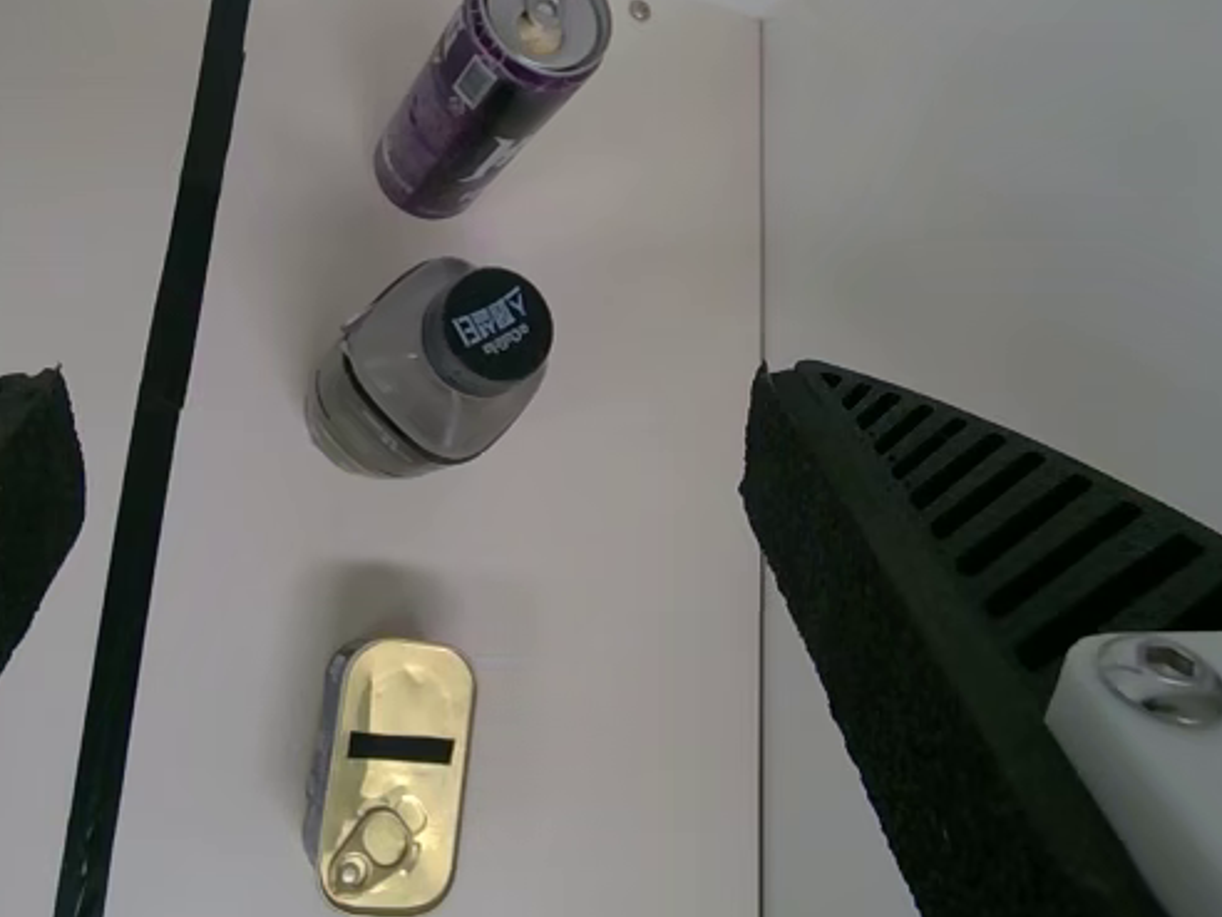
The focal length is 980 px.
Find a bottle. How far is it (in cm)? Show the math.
Location: (433, 366)
Opposite edges: (370, 305), (494, 441)
Apparent size = sqrt((494 - 370)^2 + (441 - 305)^2) = 184 px
Actual size: about 6.4 cm
Depth = focal length * actual size / apparent size = 980 * 6.4 / 184 = 34.1 cm
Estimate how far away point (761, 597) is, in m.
0.508
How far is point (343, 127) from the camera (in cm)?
49.0
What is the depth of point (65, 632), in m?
0.392
